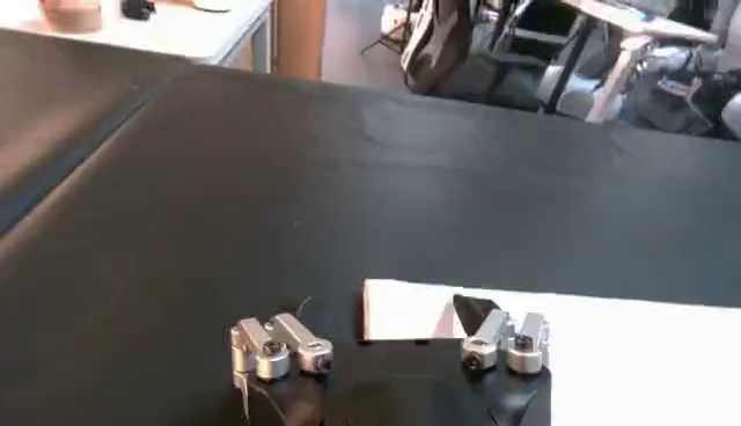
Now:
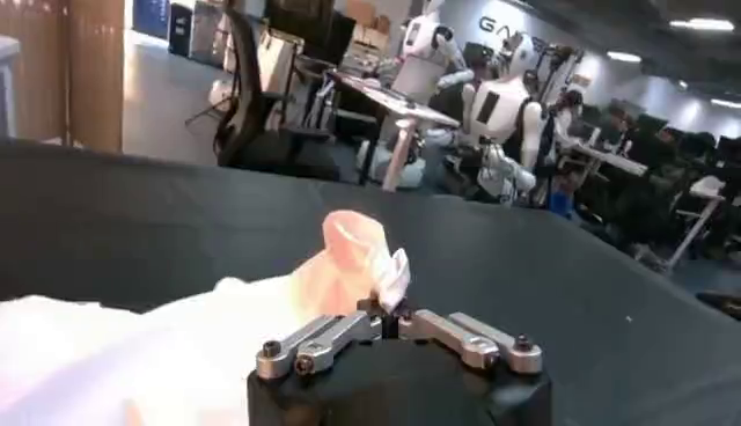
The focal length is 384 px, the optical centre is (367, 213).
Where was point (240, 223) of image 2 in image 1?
[561, 175]
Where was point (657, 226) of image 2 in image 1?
out of view
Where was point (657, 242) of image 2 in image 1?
out of view
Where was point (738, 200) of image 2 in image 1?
out of view
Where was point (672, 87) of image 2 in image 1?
out of view
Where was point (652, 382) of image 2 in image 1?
out of view
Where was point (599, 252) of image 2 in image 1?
out of view
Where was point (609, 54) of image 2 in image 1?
out of view
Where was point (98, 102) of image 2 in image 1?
[301, 35]
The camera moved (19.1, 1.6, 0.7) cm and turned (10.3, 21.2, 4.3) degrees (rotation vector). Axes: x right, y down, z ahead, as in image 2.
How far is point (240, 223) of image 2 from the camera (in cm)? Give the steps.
Match in image 1: (561, 175)
Lens distortion: small
Corrected for the turn = (561, 175) rotated by (-10.3, -21.2, -4.3) degrees = (404, 237)
Shift in x = 404 - 240 = 164 px
Pixels from centre = 404 - 367 = 37 px
Depth = (focal length * move right - pixels from centre * move ahead) / shift = (384 * 19.1 - 37 * 0.7) / 164 = (7334.4 - 25.9) / 164 = 7308.5 / 164 = 44.6 cm
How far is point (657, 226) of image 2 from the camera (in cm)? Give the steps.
Match in image 1: out of view, so can't triangulate
Depth by eye ~ 259.2 cm
